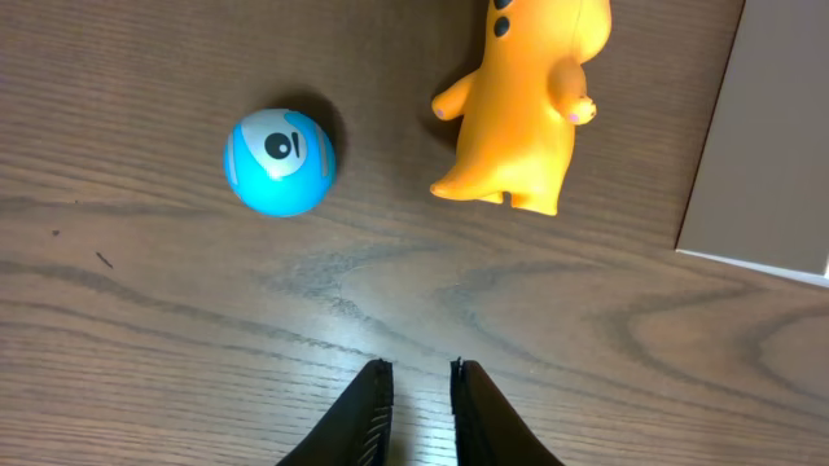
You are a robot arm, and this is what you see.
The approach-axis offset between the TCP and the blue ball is 131 mm.
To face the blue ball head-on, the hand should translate 67 mm to the left and 12 mm up.
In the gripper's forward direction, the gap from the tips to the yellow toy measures 145 mm.
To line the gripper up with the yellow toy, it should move 52 mm to the right and 39 mm up.
